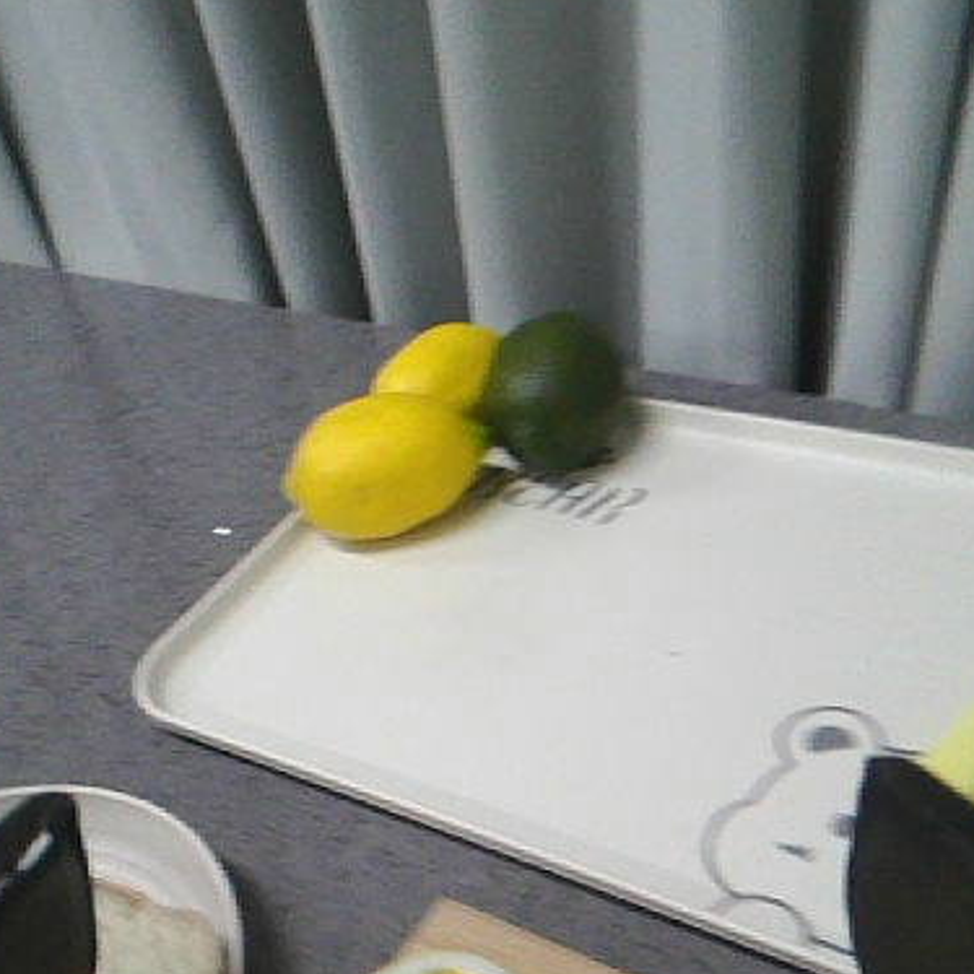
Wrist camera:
Side offset from my fingertips to the tray seen at [632, 674] (inches)? Number only. Positive means left.
=> -2.5
Is the plate seen at [141, 848] right of the gripper or left of it?
=> left
Quick check: fingertips to the plate seen at [141, 848], along the approach axis, how far (inches)? Number only.
=> 11.1
Give me the depth of the tray seen at [632, 674]. (in inches) Number only.
=> 19.7
